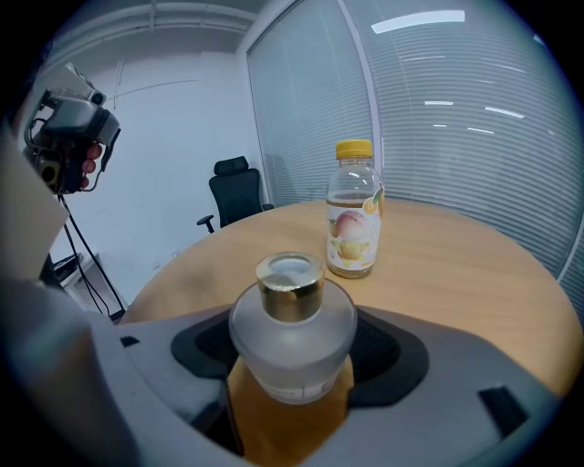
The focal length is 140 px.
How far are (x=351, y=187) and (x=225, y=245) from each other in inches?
12.84

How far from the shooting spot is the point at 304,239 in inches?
12.39

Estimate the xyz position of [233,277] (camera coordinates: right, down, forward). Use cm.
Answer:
(-10.2, 7.3, 21.7)

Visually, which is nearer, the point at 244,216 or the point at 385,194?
the point at 385,194

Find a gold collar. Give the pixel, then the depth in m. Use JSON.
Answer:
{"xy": [293, 303], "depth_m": 0.063}

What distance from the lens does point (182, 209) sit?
3.834ft

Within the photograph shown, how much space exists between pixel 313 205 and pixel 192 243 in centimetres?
139.5

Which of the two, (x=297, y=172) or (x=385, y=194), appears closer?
(x=385, y=194)

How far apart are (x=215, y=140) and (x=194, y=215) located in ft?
2.67

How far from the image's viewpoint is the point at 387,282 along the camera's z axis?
162 mm

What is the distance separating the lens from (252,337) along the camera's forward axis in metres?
0.06

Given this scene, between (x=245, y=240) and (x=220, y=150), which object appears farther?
(x=220, y=150)

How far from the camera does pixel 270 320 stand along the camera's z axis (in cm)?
7.2

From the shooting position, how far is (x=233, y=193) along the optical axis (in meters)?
1.30

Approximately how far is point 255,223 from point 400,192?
0.68 meters

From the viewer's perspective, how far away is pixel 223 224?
52.81 inches

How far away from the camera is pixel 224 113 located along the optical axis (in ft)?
3.59

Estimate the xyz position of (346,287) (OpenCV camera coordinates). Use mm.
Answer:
(69, 70, 169)

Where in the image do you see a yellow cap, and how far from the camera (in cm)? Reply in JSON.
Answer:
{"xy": [354, 150], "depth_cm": 12.2}
